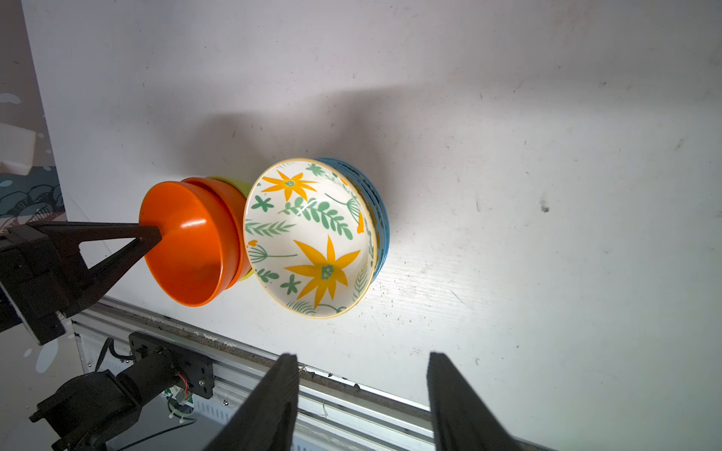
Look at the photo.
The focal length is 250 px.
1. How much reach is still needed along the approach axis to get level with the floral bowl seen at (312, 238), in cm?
15.6 cm or so.
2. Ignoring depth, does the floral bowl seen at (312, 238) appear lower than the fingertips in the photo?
No.
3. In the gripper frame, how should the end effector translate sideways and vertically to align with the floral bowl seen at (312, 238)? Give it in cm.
It's 5.0 cm to the left and 3.6 cm down in the gripper's frame.
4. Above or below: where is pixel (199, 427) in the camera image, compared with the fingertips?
Pixel (199, 427) appears below the fingertips in the camera image.
